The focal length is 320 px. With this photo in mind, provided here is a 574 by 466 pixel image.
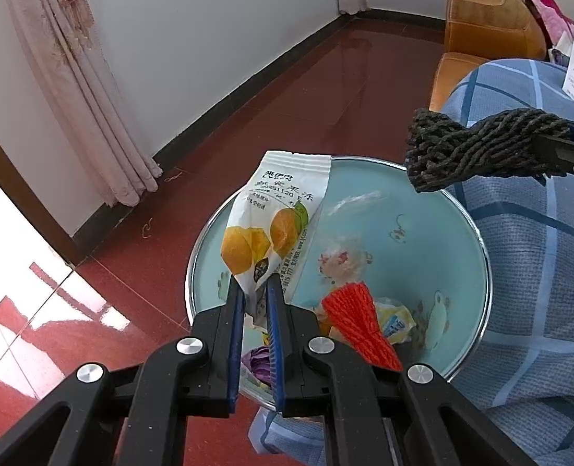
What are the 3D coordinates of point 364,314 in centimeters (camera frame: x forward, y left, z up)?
(28.7, -7.2, -7.6)

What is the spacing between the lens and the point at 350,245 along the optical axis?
0.327 meters

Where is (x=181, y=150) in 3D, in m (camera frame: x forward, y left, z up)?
(1.273, 0.443, 0.344)

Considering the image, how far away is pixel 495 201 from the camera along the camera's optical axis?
0.228m

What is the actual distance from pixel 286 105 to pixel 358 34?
118.2cm

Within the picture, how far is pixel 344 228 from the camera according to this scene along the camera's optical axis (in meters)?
0.342

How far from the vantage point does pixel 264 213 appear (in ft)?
0.423

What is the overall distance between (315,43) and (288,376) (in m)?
2.285

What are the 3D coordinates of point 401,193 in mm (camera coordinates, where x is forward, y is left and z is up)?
(280, -105, 34)

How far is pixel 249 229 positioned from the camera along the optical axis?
0.123 m

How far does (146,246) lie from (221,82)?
82.2 cm

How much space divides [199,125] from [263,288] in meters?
1.343

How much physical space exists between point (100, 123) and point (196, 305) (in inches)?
31.76

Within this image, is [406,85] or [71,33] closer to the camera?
[71,33]

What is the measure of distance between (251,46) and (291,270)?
5.246ft

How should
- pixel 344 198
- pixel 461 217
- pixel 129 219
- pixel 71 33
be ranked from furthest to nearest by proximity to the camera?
pixel 129 219
pixel 71 33
pixel 344 198
pixel 461 217

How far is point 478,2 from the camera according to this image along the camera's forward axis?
0.794 meters

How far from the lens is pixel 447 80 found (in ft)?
2.613

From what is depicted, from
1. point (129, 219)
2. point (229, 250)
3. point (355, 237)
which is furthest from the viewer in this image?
point (129, 219)

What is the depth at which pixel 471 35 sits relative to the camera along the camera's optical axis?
33.68 inches

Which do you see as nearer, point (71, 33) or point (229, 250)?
point (229, 250)

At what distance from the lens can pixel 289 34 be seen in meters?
1.651

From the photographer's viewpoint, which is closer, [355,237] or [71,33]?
[355,237]
